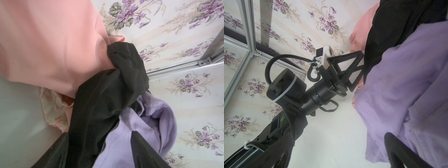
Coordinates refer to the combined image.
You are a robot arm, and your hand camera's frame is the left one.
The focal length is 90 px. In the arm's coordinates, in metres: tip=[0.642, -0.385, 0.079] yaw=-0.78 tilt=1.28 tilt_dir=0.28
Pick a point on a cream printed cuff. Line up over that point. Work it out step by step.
Cream printed cuff: at (52, 110)
Where the gripper would land: (88, 137)
Error right in the picture ≈ -0.020 m
Error up in the picture ≈ 0.028 m
Picture right, in the arm's axes = (cos(yaw), sin(yaw)) = (cos(-0.78), sin(-0.78)) = (0.711, -0.703)
Picture up, in the arm's axes = (-sin(yaw), cos(yaw)) = (0.703, 0.711)
Move = error right × picture right + error up × picture up = -0.020 × (0.711, -0.703) + 0.028 × (0.703, 0.711) = (0.005, 0.034) m
Target = tip + move = (0.642, -0.385) + (0.005, 0.034) = (0.647, -0.351) m
Distance to move = √(0.005² + 0.034²) = 0.034 m
Lined up already (within 0.02 m)? 0.034 ≥ 0.02, so no
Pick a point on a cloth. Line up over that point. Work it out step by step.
Cloth: at (106, 94)
Where the gripper would land: (88, 137)
Error right in the picture ≈ 0.005 m
Error up in the picture ≈ 0.043 m
Picture right, in the arm's axes = (cos(yaw), sin(yaw)) = (cos(-0.78), sin(-0.78)) = (0.711, -0.703)
Picture up, in the arm's axes = (-sin(yaw), cos(yaw)) = (0.703, 0.711)
Move = error right × picture right + error up × picture up = 0.005 × (0.711, -0.703) + 0.043 × (0.703, 0.711) = (0.034, 0.027) m
Target = tip + move = (0.642, -0.385) + (0.034, 0.027) = (0.676, -0.358) m
Distance to move = √(0.034² + 0.027²) = 0.043 m
Lined up already (within 0.02 m)? 0.043 ≥ 0.02, so no
